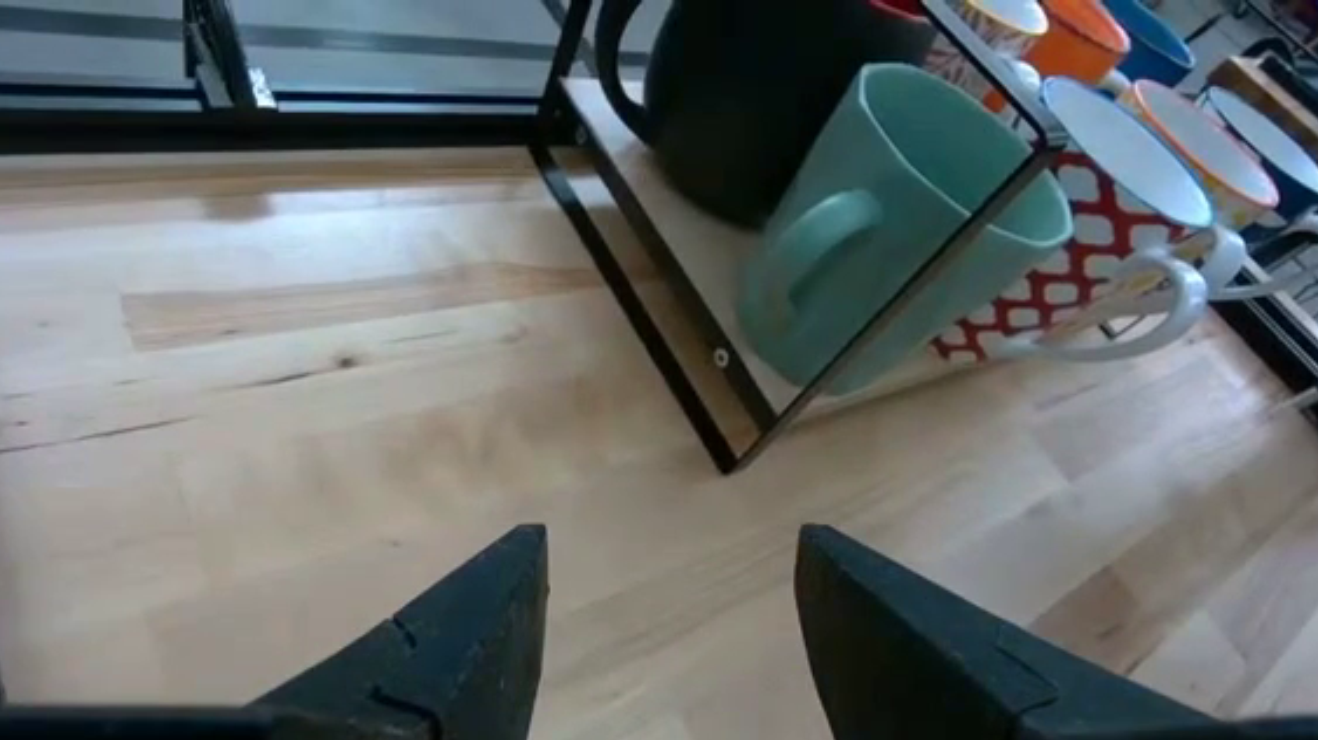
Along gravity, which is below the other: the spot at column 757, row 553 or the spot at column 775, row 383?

spot at column 757, row 553

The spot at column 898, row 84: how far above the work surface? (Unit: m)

0.135

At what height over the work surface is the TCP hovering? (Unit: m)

0.146

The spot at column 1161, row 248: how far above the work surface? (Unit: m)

0.136

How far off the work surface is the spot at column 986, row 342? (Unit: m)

0.059

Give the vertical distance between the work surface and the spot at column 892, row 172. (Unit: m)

0.136

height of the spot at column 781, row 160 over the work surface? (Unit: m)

0.083

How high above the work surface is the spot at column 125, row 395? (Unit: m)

0.000

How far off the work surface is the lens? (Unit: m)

0.235

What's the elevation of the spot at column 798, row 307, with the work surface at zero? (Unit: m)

0.077

